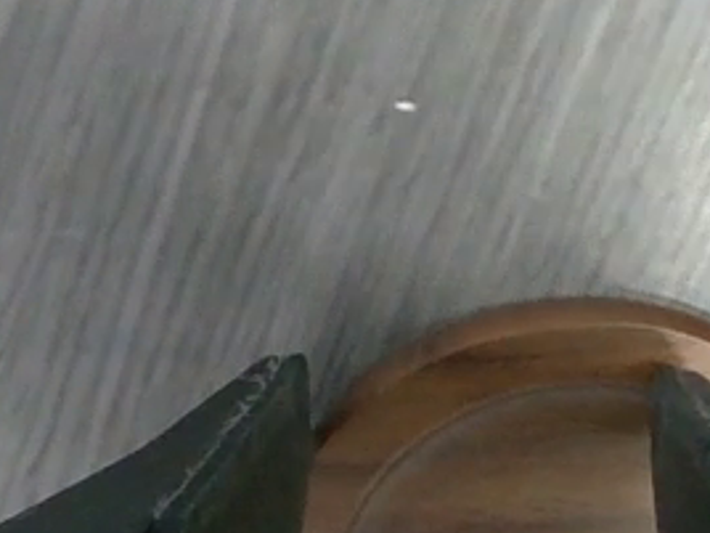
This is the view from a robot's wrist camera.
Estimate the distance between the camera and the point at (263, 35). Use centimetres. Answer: about 14.6 centimeters
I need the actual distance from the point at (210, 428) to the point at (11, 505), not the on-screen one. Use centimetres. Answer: about 6.0 centimeters
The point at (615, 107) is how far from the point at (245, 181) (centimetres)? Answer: about 4.9 centimeters
